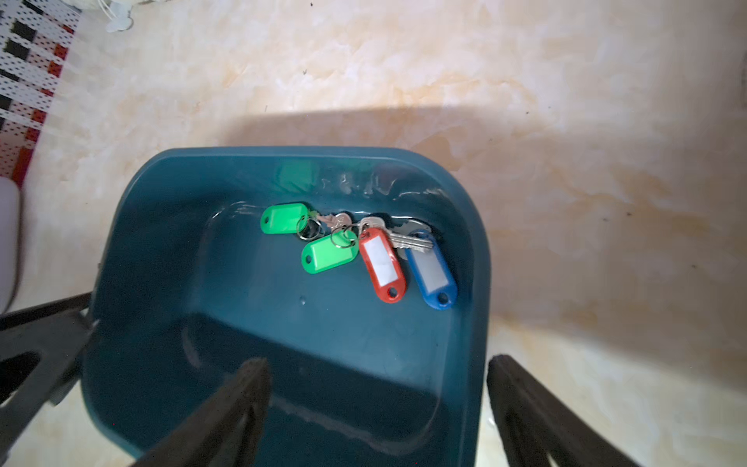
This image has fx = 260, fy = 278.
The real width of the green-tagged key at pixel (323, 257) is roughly 2.1 cm.
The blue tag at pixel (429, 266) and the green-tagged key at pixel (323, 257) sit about 7.4 cm from each other.
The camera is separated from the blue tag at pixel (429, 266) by 15.8 cm.
